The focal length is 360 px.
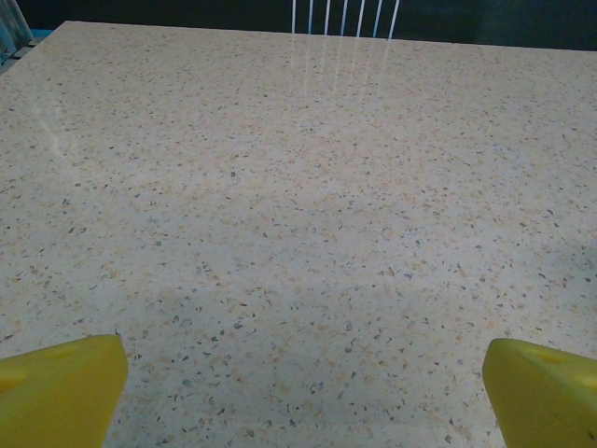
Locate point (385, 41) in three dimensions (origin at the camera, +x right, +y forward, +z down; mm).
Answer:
(98, 404, -204)

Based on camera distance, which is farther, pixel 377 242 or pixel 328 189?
pixel 328 189

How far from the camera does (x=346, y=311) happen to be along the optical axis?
18.2 cm

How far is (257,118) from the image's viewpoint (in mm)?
291

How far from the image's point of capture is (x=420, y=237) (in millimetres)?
216

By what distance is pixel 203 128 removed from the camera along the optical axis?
0.28 meters

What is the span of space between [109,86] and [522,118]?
36.1cm

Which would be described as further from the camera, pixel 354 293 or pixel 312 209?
pixel 312 209

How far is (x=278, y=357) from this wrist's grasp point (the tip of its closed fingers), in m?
0.08

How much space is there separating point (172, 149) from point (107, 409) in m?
0.20

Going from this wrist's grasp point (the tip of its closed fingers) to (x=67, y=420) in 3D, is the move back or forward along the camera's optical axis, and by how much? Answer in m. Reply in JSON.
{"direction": "back", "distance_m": 0.021}

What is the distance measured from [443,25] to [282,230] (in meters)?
0.34

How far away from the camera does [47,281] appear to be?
185mm

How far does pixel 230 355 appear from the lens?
16.5cm

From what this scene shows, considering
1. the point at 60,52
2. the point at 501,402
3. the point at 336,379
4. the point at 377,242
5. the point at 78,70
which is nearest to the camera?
the point at 501,402

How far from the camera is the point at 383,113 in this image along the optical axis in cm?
30.5

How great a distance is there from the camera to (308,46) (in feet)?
1.27

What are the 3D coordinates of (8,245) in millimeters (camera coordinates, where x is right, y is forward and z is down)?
(-161, 199, 12)

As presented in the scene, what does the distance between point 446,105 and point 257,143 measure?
0.572 ft

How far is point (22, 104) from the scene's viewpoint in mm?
292

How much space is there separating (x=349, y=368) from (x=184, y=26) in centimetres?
40.6

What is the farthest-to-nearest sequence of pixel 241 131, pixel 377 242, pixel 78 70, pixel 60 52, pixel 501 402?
pixel 60 52
pixel 78 70
pixel 241 131
pixel 377 242
pixel 501 402

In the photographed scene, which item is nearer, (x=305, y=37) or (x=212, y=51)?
(x=212, y=51)

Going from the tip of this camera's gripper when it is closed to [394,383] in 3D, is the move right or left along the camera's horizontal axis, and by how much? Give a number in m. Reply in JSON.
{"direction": "right", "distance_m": 0.041}

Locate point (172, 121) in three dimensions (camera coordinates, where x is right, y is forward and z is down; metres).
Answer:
(-0.099, 0.283, -0.080)

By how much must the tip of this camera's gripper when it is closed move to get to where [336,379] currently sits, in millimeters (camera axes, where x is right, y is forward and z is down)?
(15, 67, 35)

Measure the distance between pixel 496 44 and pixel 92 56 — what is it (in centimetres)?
43.6
